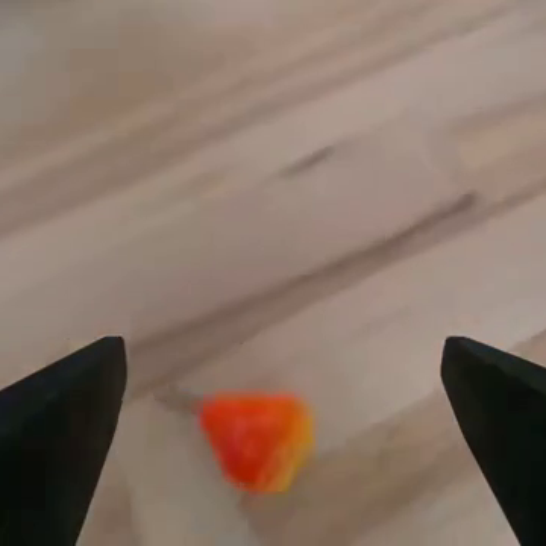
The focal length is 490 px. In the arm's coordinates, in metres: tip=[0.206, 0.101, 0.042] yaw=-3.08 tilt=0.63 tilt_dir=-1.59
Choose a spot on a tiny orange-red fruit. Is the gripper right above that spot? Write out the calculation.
Tiny orange-red fruit: at (258, 440)
Going straight down, the gripper lands at: (269, 378)
Error right in the picture ~ -0.005 m
Error up in the picture ~ -0.018 m
Picture right, in the arm's axes = (cos(yaw), sin(yaw)) = (cos(-3.08), sin(-3.08)) = (-0.998, -0.062)
Picture up, in the arm's axes = (-sin(yaw), cos(yaw)) = (0.062, -0.998)
Move = error right * picture right + error up * picture up = -0.005 * (-0.998, -0.062) + (-0.018) * (0.062, -0.998) = (0.004, 0.018) m
Target = tip + move = (0.206, 0.101) + (0.004, 0.018) = (0.210, 0.119) m
Distance to move = sqrt(0.004**2 + 0.018**2) = 0.018 m
Lined up (within 0.02 m)? 0.018 < 0.02, so yes
